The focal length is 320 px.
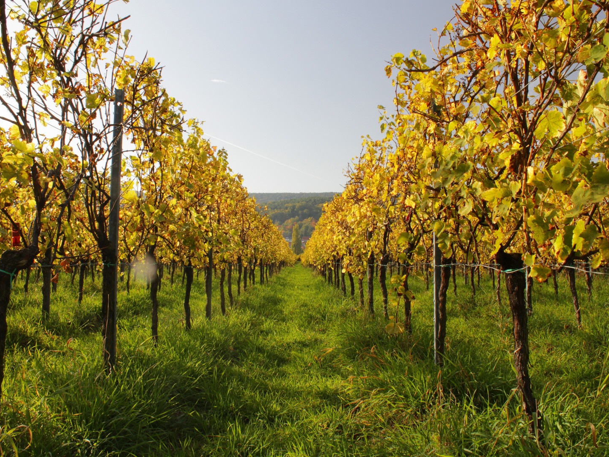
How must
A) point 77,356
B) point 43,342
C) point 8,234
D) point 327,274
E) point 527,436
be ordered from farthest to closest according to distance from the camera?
point 327,274 → point 43,342 → point 77,356 → point 8,234 → point 527,436

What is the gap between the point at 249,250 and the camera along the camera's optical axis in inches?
408

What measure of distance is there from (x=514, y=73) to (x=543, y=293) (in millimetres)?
10845

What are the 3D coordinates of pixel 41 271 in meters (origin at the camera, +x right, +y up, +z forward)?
(-6.66, -1.08, 8.00)

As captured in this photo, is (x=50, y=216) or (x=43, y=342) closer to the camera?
(x=50, y=216)

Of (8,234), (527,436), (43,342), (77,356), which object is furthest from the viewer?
(43,342)

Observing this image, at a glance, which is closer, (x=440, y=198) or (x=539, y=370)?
(x=440, y=198)

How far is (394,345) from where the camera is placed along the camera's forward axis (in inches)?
173

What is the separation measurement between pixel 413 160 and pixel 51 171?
371 centimetres

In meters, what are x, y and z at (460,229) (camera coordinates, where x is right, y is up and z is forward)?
(1.50, -0.01, 3.08)

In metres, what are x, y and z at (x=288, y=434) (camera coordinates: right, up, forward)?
(-0.15, -1.95, 3.01)

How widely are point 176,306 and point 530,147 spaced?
9243mm

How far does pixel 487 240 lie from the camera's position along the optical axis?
261 cm

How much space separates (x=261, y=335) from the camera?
21.3 feet

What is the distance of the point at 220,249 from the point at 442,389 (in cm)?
513

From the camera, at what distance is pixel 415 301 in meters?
8.87

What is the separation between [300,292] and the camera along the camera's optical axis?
44.2 feet

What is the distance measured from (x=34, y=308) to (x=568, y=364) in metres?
9.42

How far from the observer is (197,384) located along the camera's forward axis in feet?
12.7

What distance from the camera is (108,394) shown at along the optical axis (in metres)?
2.91

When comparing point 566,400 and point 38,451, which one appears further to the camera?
point 566,400

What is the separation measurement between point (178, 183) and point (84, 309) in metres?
4.62

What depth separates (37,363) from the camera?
10.5 feet
